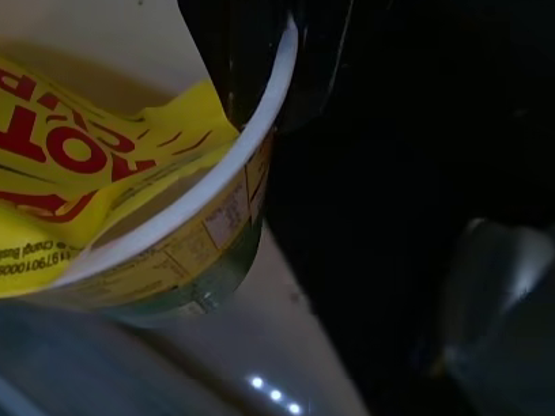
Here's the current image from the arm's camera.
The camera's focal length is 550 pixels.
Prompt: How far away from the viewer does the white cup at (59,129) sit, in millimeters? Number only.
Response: 110

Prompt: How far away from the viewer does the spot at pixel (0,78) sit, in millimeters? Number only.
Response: 106

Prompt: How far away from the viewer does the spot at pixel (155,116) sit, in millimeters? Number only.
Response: 133

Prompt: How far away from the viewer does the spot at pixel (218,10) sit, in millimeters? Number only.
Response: 69

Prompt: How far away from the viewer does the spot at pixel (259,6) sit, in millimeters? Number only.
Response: 69

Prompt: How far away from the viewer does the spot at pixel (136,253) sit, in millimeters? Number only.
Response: 70

